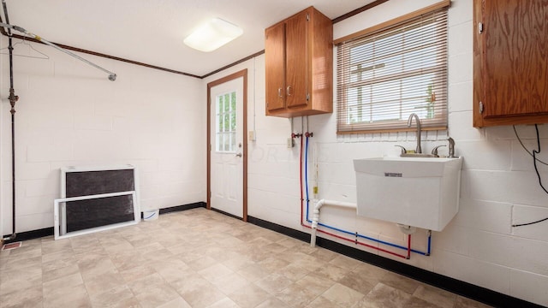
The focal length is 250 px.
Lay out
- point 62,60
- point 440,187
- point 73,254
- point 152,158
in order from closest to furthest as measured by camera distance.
point 440,187 < point 73,254 < point 62,60 < point 152,158

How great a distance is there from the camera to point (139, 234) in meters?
3.05

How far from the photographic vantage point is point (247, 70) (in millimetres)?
3564

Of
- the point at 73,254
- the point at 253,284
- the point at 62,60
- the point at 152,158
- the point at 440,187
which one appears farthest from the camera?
the point at 152,158

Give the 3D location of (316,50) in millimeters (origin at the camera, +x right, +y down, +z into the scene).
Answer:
(399, -971, 2342)

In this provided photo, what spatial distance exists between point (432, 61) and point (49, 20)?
359 cm

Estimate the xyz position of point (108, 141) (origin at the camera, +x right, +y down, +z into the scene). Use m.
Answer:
(-2.32, -0.17, 3.49)

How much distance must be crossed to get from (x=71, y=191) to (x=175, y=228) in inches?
52.4

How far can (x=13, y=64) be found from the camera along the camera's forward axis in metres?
2.82

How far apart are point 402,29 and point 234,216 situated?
3132 mm

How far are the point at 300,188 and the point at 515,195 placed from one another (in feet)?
5.91

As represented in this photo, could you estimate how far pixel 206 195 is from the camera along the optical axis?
14.3 feet

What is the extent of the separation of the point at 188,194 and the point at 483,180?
13.0ft

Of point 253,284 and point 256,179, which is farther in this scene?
point 256,179

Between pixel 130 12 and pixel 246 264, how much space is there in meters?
2.62

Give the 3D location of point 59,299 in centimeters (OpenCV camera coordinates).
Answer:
(-150, 102, 174)

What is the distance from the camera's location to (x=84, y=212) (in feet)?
10.3

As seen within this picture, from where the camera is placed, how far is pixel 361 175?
5.68 feet

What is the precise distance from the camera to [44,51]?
3.02m

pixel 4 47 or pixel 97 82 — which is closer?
pixel 4 47

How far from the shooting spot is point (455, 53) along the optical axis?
182cm

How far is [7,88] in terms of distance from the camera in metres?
2.76

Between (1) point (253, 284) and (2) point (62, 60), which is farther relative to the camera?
(2) point (62, 60)
